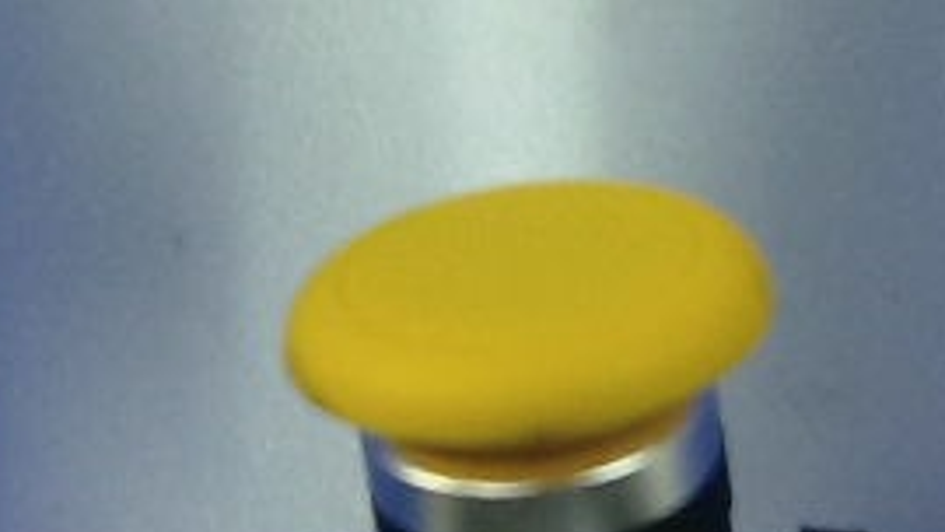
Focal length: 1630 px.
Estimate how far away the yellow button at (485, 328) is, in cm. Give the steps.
True span ≈ 4.1 cm
Endpoints: (292, 364), (771, 277)
Span in pixels = √((771 − 292)² + (364 − 277)²) = 487 px
Depth = focal length × true span ÷ span in pixels = 1630 × 4.1 ÷ 487 = 13.7 cm
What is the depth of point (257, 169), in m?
0.24
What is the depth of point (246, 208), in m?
0.24
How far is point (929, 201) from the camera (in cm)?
23.9
